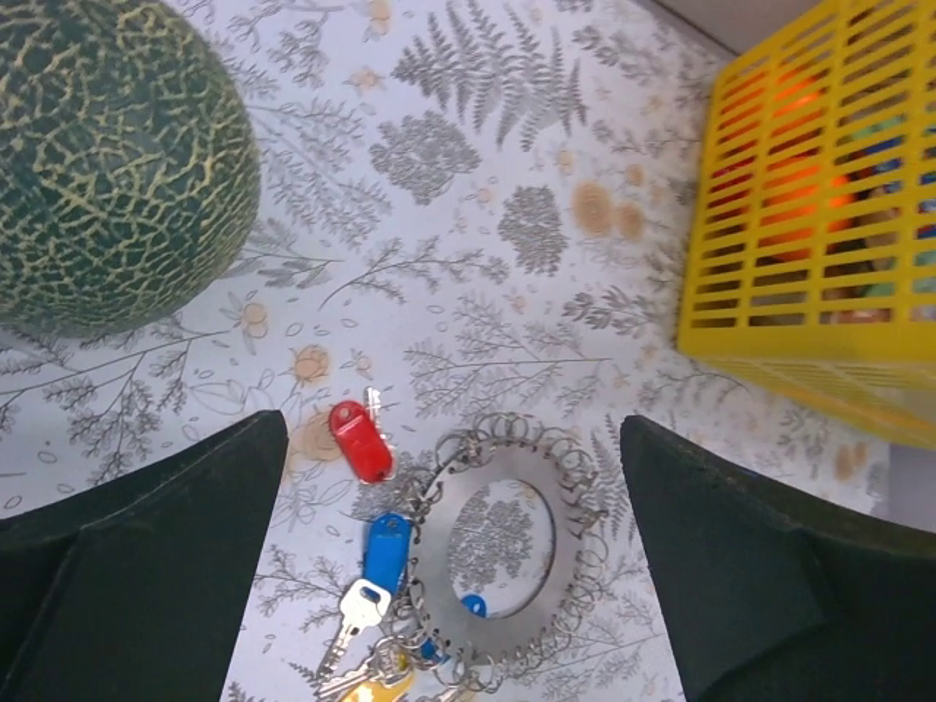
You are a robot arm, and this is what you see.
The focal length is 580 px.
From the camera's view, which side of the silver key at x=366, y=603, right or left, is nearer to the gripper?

Right

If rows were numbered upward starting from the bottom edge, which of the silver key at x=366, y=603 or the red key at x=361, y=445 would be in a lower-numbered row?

The silver key

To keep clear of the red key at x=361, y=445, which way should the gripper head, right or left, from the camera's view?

Right

